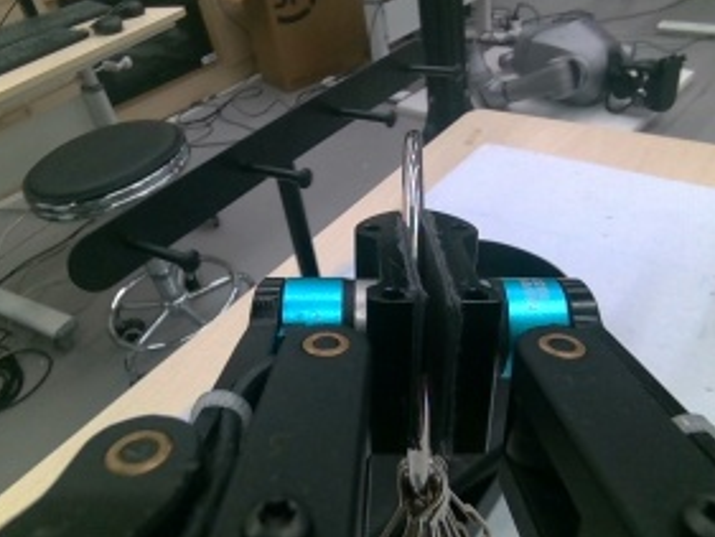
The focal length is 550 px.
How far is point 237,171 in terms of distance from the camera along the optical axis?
25.9 cm

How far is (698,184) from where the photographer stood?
0.50m

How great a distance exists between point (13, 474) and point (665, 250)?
1.31 meters

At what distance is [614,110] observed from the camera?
6.094ft

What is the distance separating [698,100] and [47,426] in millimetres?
2250

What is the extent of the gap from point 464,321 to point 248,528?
45 millimetres

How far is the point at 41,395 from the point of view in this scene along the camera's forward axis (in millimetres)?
1340

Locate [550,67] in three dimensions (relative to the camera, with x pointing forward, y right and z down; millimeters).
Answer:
(1778, 632, -657)

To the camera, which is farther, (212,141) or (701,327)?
(212,141)

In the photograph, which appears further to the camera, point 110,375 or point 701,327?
point 110,375

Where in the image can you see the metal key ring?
(410, 189)

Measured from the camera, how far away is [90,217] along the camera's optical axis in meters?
0.98

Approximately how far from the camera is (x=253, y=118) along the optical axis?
241.7 cm

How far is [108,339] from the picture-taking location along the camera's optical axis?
4.762 feet

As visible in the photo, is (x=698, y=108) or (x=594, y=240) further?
(x=698, y=108)

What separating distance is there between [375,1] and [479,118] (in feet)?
5.34

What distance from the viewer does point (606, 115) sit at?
6.024ft

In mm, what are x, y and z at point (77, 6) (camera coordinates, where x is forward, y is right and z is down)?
(1583, -814, -763)
